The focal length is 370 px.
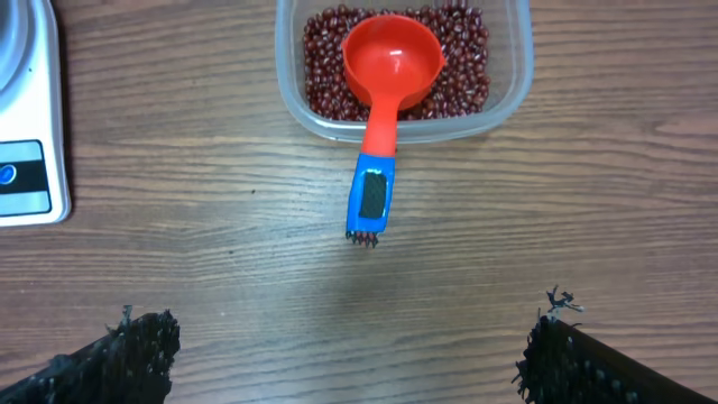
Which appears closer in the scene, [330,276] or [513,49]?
[513,49]

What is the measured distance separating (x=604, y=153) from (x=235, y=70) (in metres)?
0.312

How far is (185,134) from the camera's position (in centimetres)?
29.3

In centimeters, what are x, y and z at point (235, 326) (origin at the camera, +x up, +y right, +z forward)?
(-10.0, -9.6, 28.8)

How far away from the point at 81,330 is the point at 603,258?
0.423m

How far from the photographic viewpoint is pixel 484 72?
0.268 meters

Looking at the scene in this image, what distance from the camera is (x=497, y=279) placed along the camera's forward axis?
11.53 inches

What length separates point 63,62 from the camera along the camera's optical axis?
0.293 m

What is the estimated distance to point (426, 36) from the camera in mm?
244

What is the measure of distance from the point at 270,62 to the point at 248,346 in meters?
0.229

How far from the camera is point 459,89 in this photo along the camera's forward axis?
0.269m

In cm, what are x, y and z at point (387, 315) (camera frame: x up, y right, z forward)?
(-9.2, 2.5, 29.0)

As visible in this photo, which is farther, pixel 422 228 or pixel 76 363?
pixel 422 228

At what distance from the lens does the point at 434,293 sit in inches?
11.47

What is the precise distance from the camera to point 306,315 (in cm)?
28.9

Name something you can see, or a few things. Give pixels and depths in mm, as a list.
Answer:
- scoop (387,66): 261 mm

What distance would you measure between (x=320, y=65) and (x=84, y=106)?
19.8cm

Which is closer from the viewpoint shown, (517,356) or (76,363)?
(76,363)
